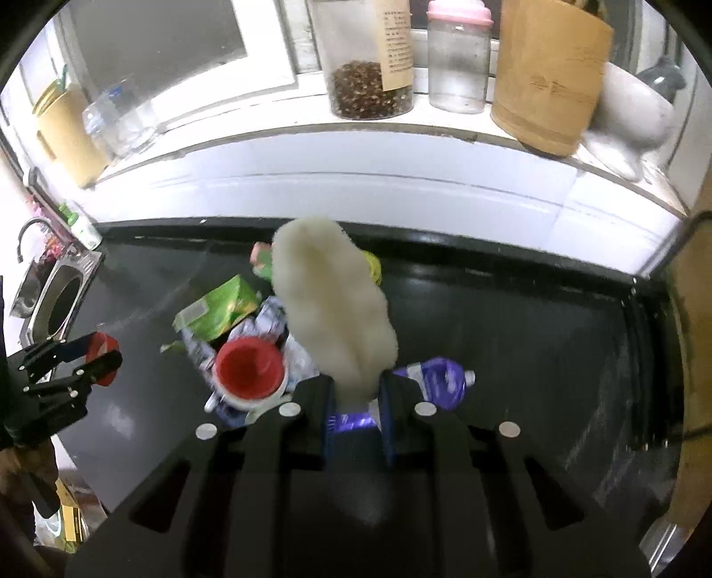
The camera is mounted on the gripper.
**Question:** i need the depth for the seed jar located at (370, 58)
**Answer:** Approx. 16.2 centimeters

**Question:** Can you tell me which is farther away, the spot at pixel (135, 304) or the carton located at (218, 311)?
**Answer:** The spot at pixel (135, 304)

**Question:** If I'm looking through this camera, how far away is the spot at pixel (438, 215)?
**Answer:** Approx. 28.2 centimeters

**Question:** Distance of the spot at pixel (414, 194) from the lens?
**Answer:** Approx. 26.8 centimeters

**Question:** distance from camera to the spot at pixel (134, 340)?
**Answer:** Approx. 32.4 centimeters

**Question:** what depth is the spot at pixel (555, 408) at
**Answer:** Approx. 22.1 centimeters

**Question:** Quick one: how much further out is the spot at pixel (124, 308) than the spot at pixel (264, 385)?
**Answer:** Approx. 11.6 centimeters

